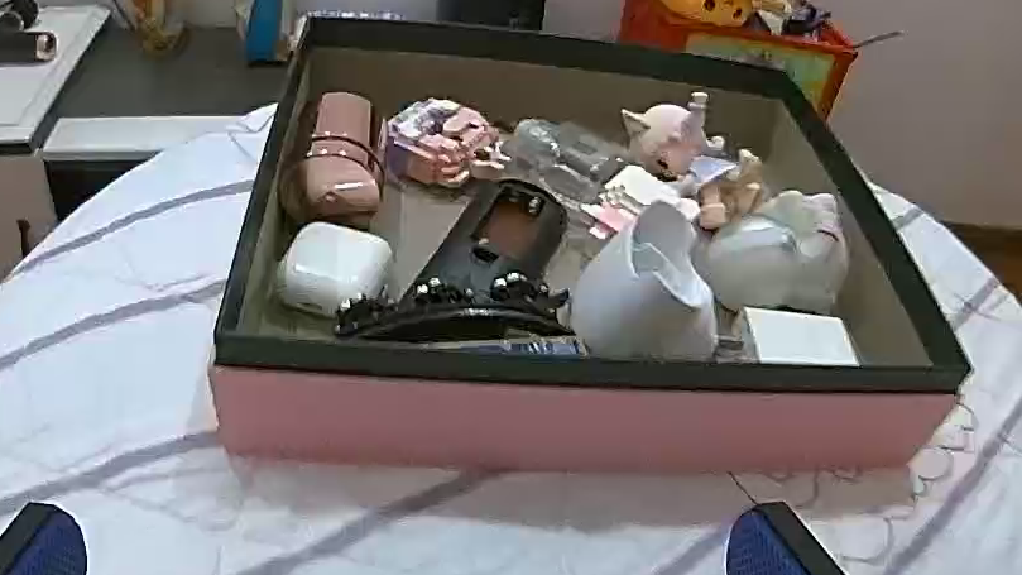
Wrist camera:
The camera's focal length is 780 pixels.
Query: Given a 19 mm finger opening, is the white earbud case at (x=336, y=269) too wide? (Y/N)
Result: Y.
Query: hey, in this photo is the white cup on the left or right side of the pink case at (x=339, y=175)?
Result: Right.
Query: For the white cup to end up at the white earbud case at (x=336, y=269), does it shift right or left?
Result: Left.
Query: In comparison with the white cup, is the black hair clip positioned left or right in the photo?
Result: Left.
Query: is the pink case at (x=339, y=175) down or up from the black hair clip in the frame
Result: Up.
